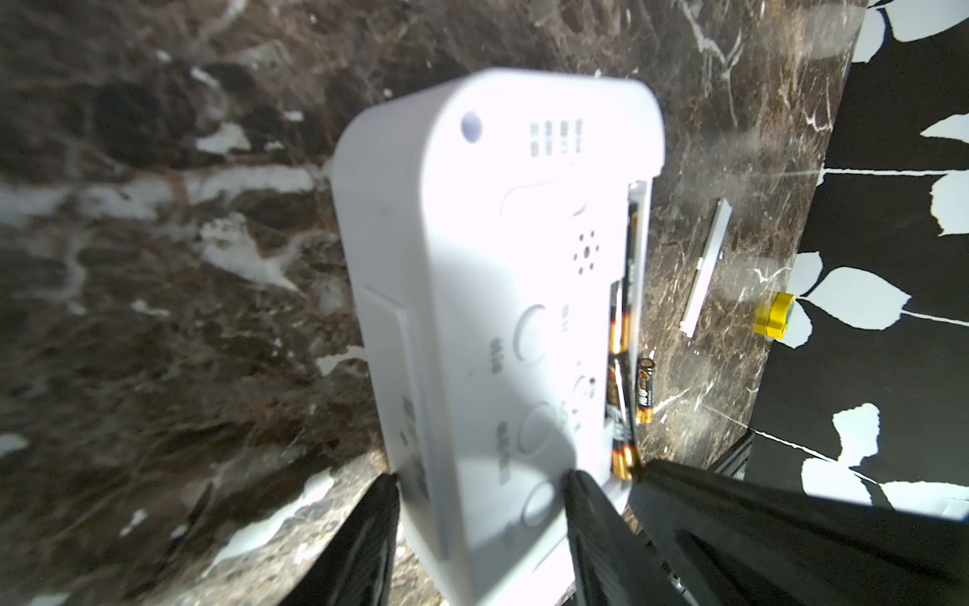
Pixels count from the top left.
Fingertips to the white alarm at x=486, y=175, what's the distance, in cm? Right now, the white alarm at x=486, y=175 is 8.0 centimeters from the gripper tips.
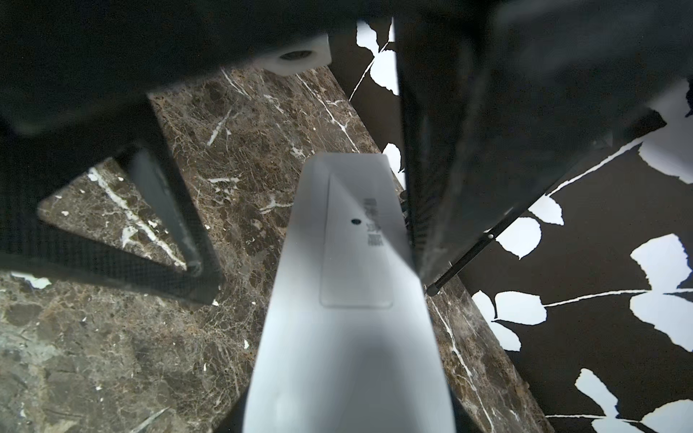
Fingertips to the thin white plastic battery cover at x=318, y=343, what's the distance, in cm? Right now, the thin white plastic battery cover at x=318, y=343 is 4.1 centimeters from the gripper tips.
